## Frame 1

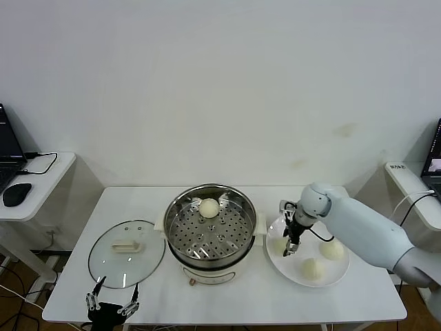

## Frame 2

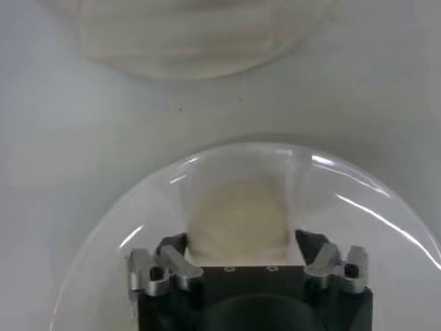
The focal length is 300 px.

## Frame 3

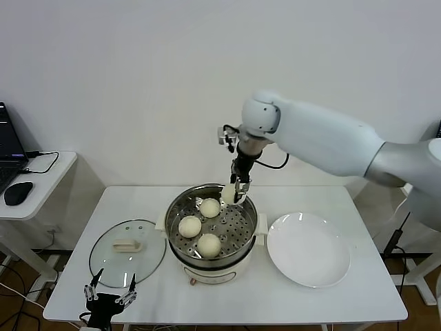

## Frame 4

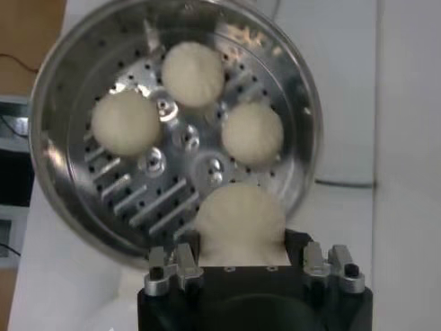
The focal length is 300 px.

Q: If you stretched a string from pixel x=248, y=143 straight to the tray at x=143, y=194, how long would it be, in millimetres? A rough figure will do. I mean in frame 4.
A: 141 mm
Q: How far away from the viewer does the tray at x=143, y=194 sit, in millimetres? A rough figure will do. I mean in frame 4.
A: Depth: 360 mm.
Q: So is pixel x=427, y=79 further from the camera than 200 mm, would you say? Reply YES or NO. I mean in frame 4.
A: YES
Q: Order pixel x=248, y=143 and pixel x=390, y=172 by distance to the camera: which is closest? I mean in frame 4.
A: Pixel x=248, y=143 is in front.
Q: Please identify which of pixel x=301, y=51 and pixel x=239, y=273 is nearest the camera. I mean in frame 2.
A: Closer: pixel x=239, y=273
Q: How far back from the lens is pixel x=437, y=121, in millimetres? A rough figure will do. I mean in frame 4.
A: The depth is 541 mm.
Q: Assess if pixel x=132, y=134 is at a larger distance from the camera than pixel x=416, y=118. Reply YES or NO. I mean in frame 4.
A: NO
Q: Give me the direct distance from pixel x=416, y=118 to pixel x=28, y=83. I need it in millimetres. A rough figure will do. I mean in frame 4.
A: I get 1407 mm.
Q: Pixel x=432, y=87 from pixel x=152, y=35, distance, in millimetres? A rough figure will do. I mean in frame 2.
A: It's about 247 mm.
